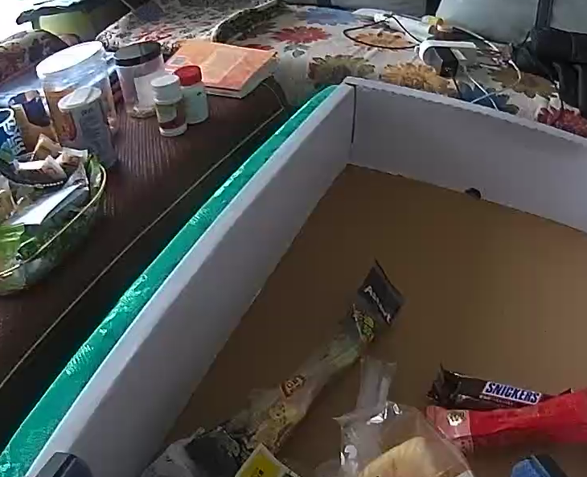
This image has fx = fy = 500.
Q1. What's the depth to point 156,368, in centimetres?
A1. 27.8 centimetres.

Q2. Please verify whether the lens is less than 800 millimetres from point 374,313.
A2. Yep.

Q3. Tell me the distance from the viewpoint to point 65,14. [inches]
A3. 48.1 inches.

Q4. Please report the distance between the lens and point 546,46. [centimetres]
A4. 95.2 centimetres.

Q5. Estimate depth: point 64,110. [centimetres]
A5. 61.2 centimetres.

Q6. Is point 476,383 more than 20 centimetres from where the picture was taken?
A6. Yep.

